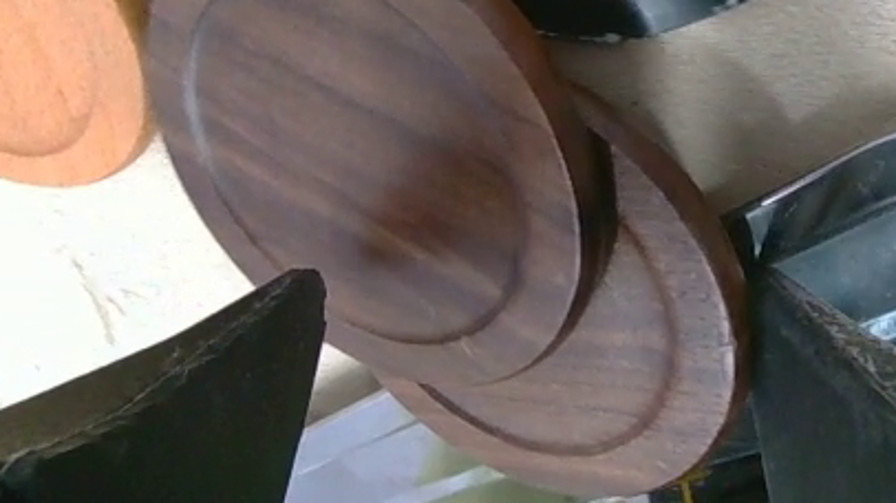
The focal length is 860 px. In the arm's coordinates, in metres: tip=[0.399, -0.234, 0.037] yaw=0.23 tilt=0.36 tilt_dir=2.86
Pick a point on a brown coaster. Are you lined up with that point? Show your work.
Brown coaster: pixel (369, 115)
Where the gripper would land: (530, 288)
Gap right in the picture ≈ -0.025 m
Gap up in the picture ≈ 0.032 m
Picture right, in the arm's axes = (cos(yaw), sin(yaw)) = (cos(0.23), sin(0.23)) = (0.974, 0.228)
Picture up, in the arm's axes = (-sin(yaw), cos(yaw)) = (-0.228, 0.974)
Move = gap right × picture right + gap up × picture up = -0.025 × (0.974, 0.228) + 0.032 × (-0.228, 0.974) = (-0.032, 0.025) m
Target = tip + move = (0.399, -0.234) + (-0.032, 0.025) = (0.367, -0.209) m
Distance to move = √((-0.032)² + 0.025²) = 0.041 m
Lined up (within 0.02 m)? 0.041 ≥ 0.02, so no
